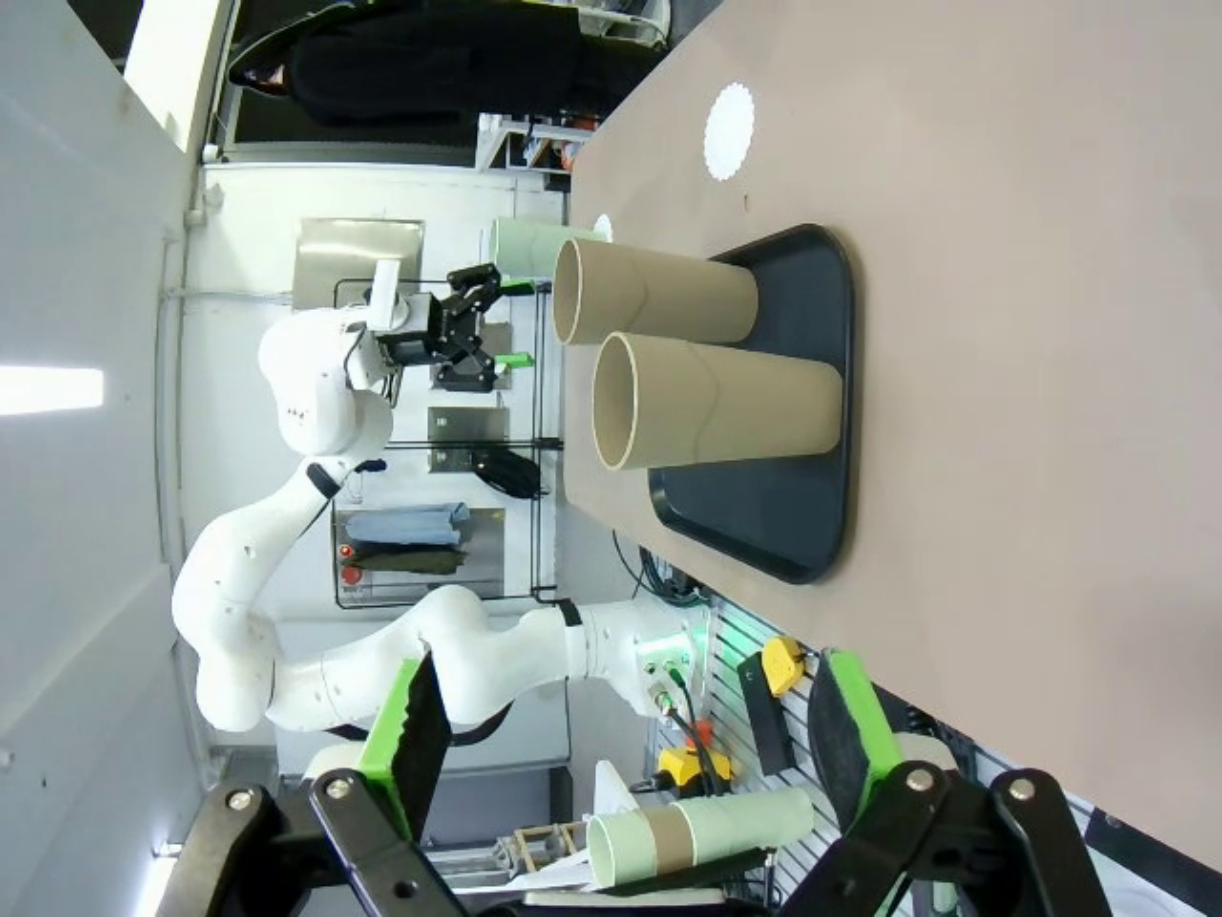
Is the tan cup seen at 676,402 wider than 1.6 inches in width? Write 1 for yes and 0 for no.
1
Going from the tray seen at 774,514 to the tan cup seen at 676,402, what are the camera-frame left/right, up/down and forward/back distances? (in inches) Count left and up and forward as positive.
[3.6, 2.9, -5.7]
